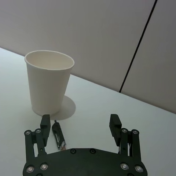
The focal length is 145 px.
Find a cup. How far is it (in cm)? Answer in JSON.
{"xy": [48, 82], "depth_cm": 24.1}
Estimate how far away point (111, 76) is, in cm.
41.9
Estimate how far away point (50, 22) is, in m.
0.429
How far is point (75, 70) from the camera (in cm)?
46.5
